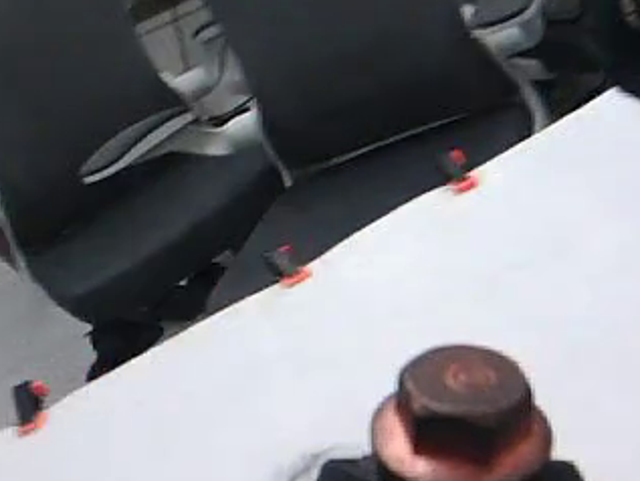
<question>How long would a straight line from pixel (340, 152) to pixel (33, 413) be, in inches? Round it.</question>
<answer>31 in</answer>
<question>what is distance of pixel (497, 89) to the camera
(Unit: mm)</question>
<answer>1320 mm</answer>
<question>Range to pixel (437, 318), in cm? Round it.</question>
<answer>55 cm</answer>
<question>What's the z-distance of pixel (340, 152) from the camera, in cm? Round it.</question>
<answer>141 cm</answer>
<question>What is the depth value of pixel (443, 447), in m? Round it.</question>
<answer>0.10 m</answer>
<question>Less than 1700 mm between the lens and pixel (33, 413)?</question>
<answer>yep</answer>
